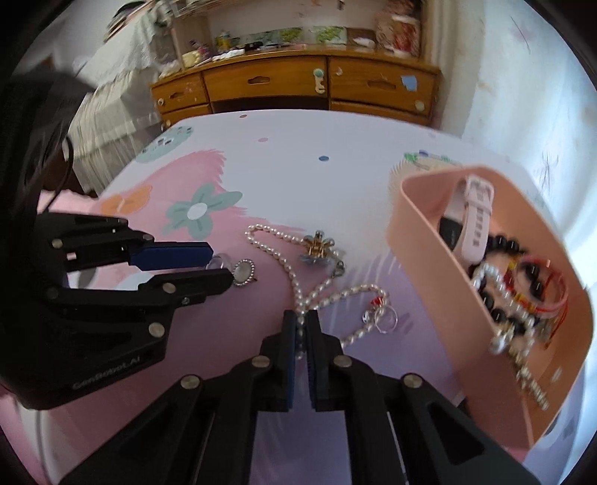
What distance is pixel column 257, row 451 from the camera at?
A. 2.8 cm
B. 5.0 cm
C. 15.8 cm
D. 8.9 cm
D
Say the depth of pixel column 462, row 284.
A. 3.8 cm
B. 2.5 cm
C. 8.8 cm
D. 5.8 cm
C
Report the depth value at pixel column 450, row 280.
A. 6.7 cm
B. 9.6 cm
B
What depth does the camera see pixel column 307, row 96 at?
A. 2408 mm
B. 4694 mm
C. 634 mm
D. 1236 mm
C
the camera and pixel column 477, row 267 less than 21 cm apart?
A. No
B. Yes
B
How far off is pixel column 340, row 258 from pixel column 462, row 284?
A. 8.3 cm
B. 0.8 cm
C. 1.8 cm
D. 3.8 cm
A
